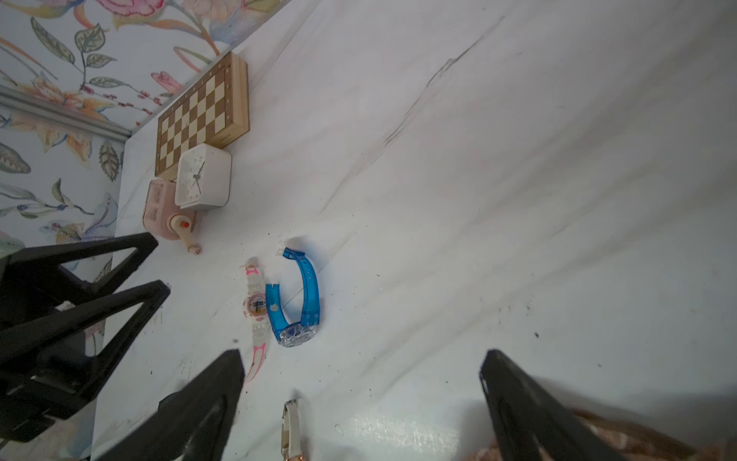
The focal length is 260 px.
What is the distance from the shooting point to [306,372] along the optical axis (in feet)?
0.924

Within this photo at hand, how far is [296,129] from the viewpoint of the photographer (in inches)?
13.45

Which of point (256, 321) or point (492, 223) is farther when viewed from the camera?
point (256, 321)

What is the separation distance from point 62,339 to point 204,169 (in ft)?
0.905

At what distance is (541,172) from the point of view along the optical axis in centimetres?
19.5

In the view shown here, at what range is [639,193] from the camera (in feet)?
0.546

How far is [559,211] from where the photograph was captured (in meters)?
0.186

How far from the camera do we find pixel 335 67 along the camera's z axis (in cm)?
32.1

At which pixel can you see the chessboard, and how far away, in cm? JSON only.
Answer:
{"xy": [200, 115], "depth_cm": 42.6}

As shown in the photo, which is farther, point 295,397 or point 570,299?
point 295,397

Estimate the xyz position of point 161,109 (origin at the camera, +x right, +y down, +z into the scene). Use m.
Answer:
(-0.514, -0.269, 0.666)

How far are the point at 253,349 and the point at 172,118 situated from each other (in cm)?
43.4

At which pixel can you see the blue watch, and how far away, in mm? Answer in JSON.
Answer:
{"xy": [310, 295], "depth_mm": 270}

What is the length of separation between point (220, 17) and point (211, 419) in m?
0.584

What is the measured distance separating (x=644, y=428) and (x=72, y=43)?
0.903 m

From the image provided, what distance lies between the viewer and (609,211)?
0.172 metres

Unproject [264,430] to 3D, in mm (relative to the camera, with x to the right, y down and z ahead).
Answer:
(-111, 228, 301)

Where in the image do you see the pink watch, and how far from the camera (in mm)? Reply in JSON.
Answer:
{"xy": [255, 307], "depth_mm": 305}

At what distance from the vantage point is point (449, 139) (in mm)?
235

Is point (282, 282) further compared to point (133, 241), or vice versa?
point (282, 282)
